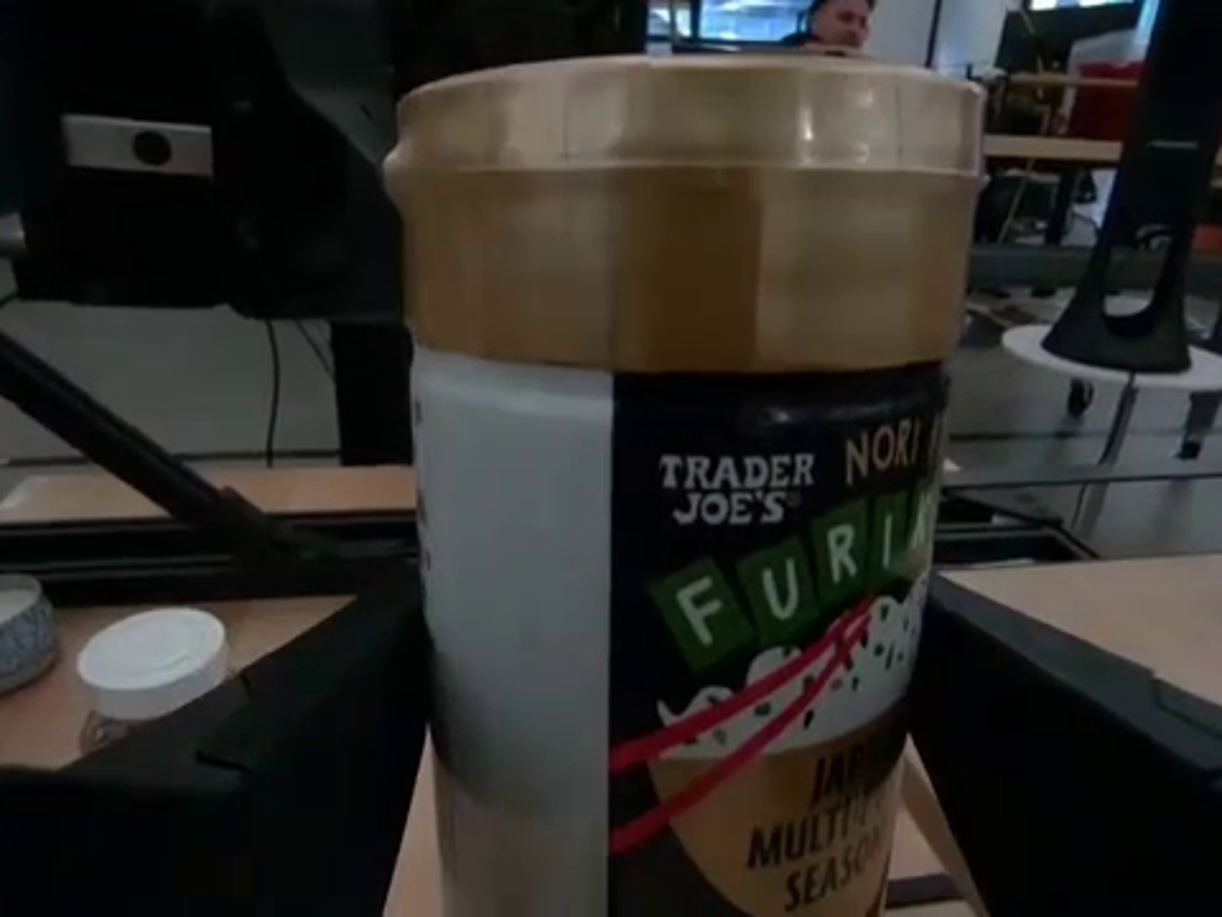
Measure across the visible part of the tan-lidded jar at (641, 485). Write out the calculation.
Physical span ≈ 5.2 cm
Opposite edges: (420, 487), (935, 484)
Span in pixels = √((935 - 420)² + (487 - 484)²) = 515 px
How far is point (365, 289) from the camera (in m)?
0.152
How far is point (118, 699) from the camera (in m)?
0.257
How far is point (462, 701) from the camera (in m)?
0.087
